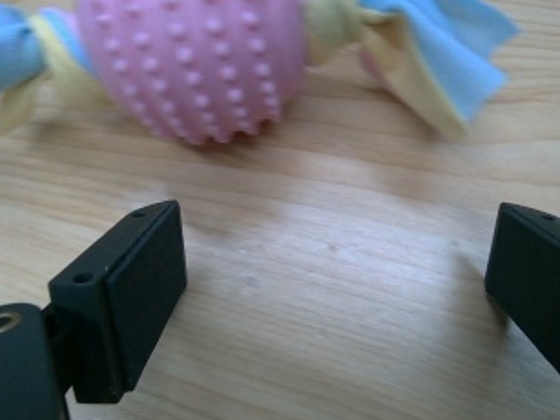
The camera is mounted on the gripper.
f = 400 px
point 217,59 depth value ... 9 cm
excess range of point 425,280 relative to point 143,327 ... 3 cm
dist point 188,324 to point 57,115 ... 8 cm
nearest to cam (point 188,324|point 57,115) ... point 188,324
